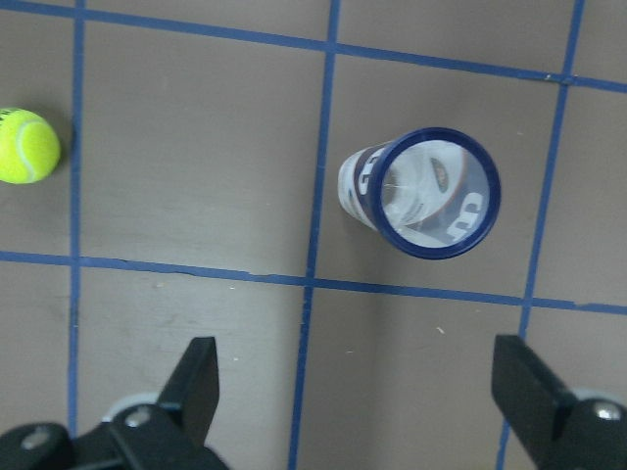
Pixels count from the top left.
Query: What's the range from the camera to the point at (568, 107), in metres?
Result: 0.48 metres.
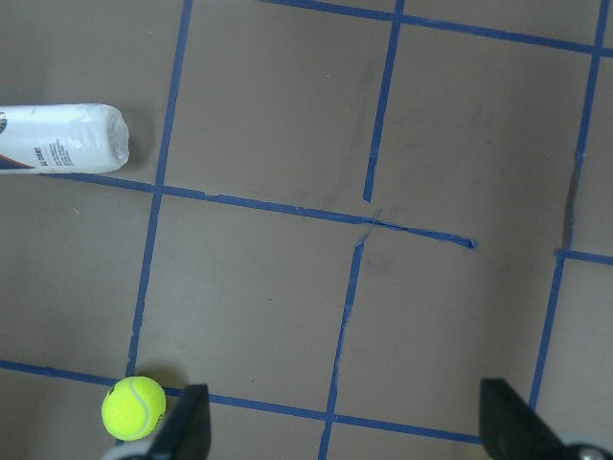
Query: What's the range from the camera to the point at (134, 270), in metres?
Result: 0.52 metres.
